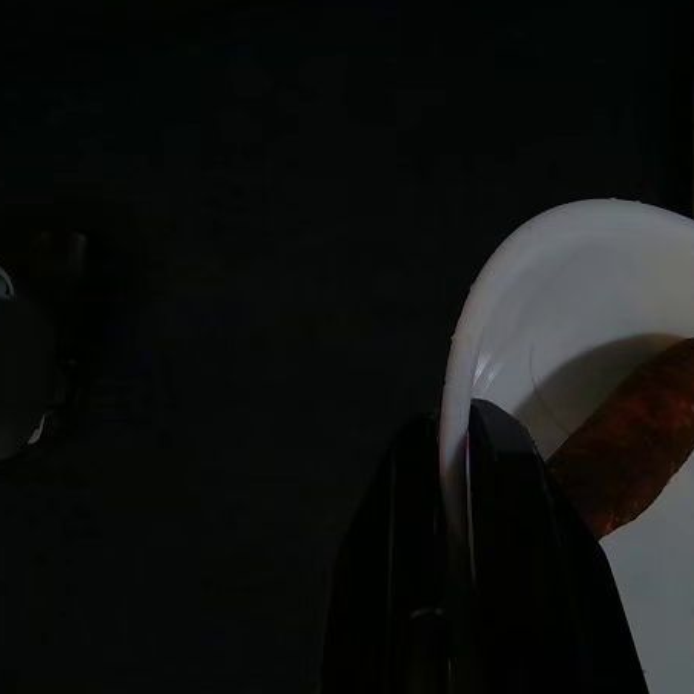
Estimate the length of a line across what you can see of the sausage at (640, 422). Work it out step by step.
Real span ≈ 2.2 cm
Endpoints: (611, 393), (682, 465)
Span in the image = √((682 - 611)² + (465 - 393)²) = 101 px
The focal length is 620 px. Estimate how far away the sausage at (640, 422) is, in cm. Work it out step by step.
Distance = focal length × real span / span in the image = 620 × 2.2 / 101 = 13.5 cm
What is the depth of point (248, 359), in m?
0.594
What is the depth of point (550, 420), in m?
0.149
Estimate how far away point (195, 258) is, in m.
0.571
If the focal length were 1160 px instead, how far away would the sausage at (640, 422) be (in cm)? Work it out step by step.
Distance = focal length × real span / span in the image = 1160 × 2.2 / 101 = 25.3 cm
